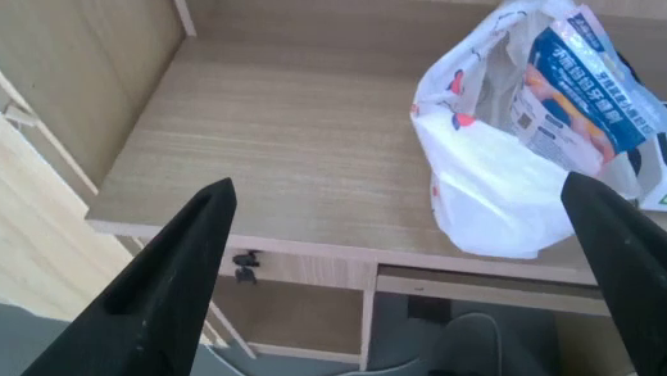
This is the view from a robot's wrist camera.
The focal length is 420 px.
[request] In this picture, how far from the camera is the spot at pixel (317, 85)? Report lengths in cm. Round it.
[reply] 59 centimetres
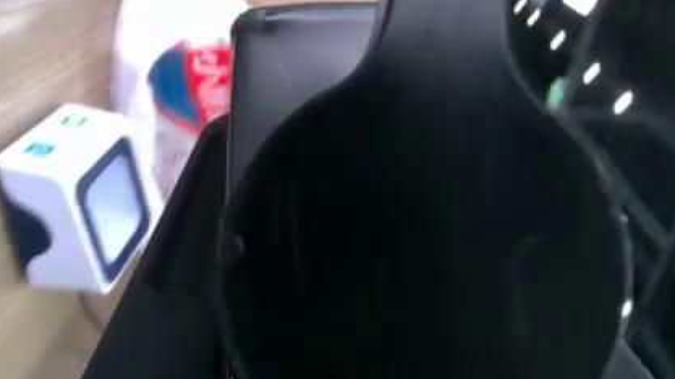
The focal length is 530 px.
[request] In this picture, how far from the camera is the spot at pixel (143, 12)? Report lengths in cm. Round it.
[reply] 44 centimetres
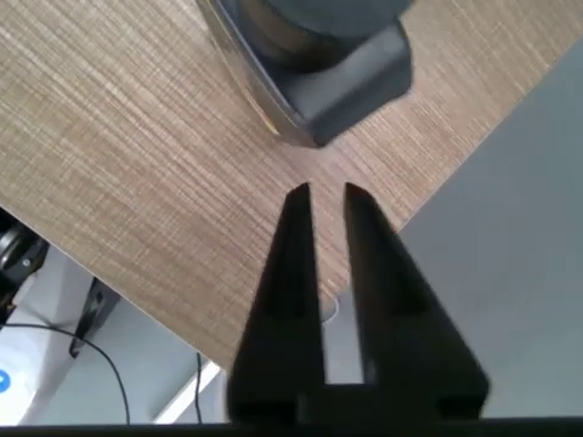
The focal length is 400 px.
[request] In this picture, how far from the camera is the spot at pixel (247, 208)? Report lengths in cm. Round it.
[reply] 20 centimetres
